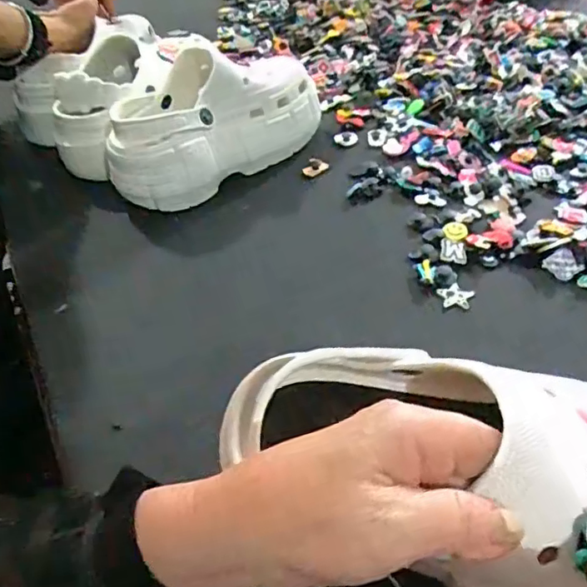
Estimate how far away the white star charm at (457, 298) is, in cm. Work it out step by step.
Endpoints: (435, 292), (474, 292)
Actual span ≈ 3.0 cm
Span in pixels = 474 - 435 = 39 px
Focal length ≈ 570 px
Depth = focal length · actual span / span in pixels = 570 · 3.0 / 39 = 43.8 cm
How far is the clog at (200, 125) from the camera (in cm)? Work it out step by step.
Endpoints: (107, 172), (305, 68)
Actual span ≈ 22.9 cm
Span in pixels = √((305 - 107)² + (172 - 68)²) = 224 px
Depth = focal length · actual span / span in pixels = 570 · 22.9 / 224 = 58.3 cm
